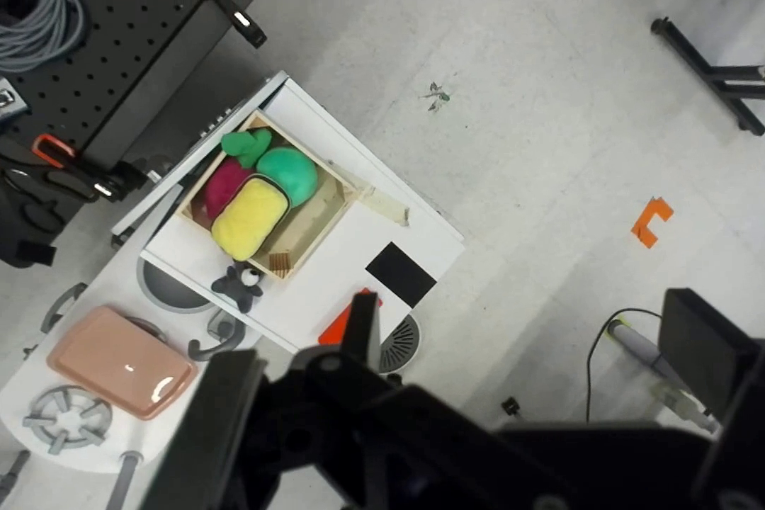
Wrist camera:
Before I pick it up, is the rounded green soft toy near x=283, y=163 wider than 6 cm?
No.

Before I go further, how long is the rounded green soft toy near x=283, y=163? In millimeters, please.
61 mm.

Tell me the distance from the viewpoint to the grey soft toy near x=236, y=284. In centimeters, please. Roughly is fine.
58 cm.

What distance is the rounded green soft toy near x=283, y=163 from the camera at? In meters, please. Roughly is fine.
0.52 m.

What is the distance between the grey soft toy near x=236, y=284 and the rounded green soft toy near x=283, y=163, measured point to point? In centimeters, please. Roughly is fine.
15 cm.

